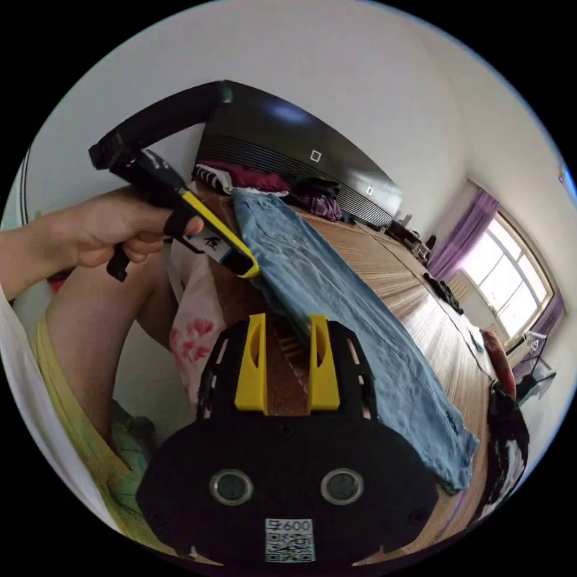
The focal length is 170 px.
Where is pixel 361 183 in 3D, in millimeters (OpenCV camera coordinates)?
(662, -980, 1193)

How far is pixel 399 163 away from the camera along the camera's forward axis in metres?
1.19

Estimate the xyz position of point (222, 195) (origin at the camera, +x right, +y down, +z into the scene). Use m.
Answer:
(-0.225, -0.364, 0.523)

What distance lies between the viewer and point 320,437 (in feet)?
0.14

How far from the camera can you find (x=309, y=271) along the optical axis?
1.089ft

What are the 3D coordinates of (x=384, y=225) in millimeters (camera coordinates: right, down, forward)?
(1193, -850, 1737)

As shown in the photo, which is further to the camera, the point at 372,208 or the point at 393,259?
the point at 372,208

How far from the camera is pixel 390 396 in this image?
21.1 cm

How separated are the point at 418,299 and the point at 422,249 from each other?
1.91m

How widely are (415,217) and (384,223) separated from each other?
0.97m

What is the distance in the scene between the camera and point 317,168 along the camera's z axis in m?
0.97

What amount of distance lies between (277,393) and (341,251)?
1.732 feet

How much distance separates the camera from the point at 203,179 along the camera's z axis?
567 mm

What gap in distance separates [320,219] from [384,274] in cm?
39.1

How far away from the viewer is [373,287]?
484mm

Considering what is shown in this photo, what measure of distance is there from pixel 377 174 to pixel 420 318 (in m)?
1.44

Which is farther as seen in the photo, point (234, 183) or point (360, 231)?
point (360, 231)

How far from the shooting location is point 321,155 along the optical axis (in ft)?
2.99

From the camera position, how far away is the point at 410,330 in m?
0.41

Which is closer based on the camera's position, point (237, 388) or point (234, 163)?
point (237, 388)

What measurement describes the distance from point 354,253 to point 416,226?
2.68 metres

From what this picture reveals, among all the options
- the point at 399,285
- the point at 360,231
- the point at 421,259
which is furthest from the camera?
the point at 421,259

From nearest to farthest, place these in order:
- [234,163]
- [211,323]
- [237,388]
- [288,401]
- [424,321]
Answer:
1. [237,388]
2. [288,401]
3. [211,323]
4. [424,321]
5. [234,163]
